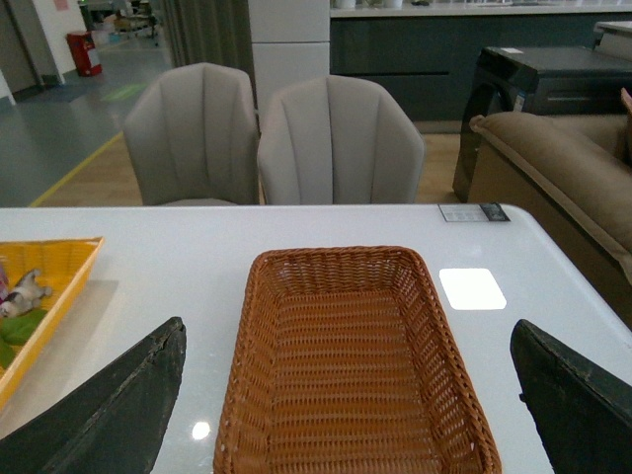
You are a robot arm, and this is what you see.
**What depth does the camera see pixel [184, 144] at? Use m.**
roughly 1.394 m

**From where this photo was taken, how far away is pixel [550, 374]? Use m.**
roughly 0.084 m

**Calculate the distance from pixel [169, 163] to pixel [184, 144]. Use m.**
roughly 0.091 m

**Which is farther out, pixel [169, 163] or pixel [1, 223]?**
pixel [169, 163]

